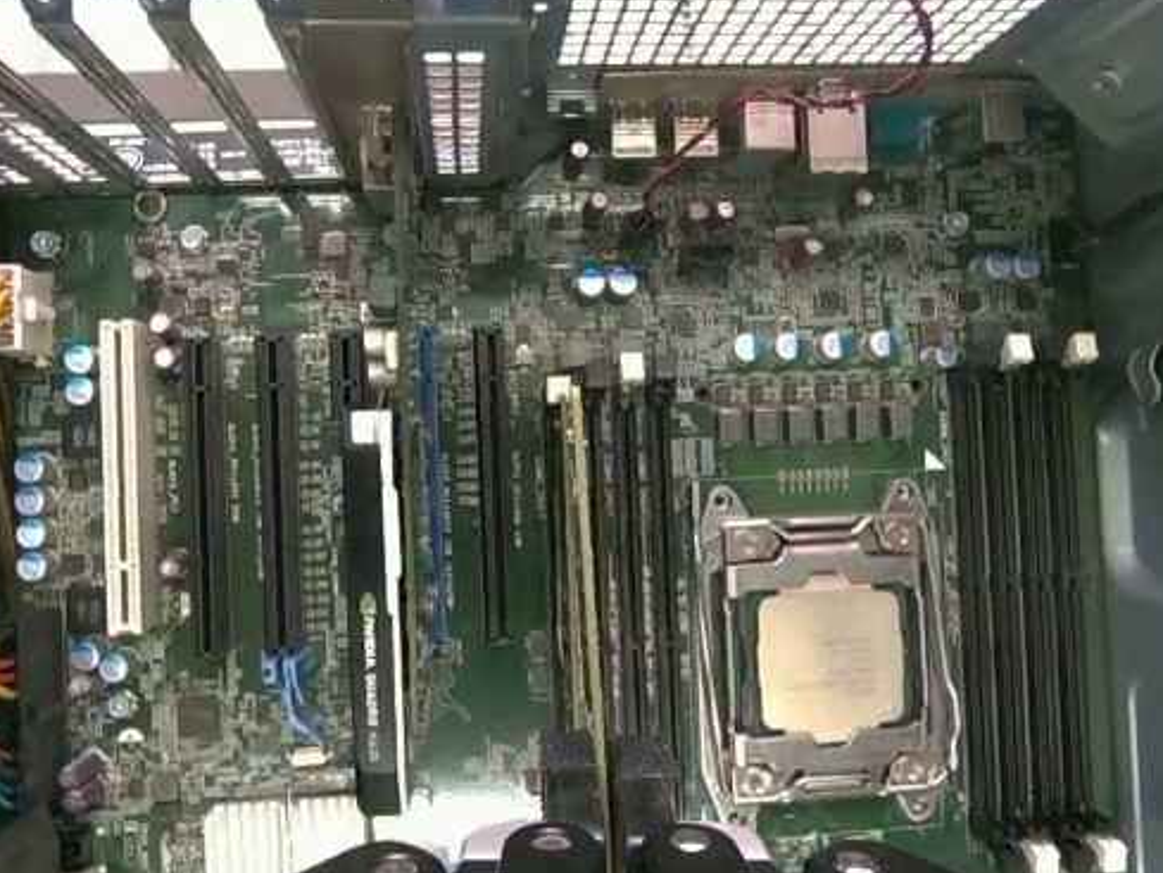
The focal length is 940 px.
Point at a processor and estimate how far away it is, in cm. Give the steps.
Position in the image: (826, 650)
Edge pixels: (828, 576), (834, 740)
Apparent span = √((834 − 828)² + (740 − 576)²) = 164 px
True span ≈ 4.8 cm
Distance = focal length × true span ÷ apparent span = 940 × 4.8 ÷ 164 = 27.5 cm
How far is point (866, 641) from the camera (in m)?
0.275
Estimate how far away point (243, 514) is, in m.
0.269
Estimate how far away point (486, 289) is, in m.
0.278
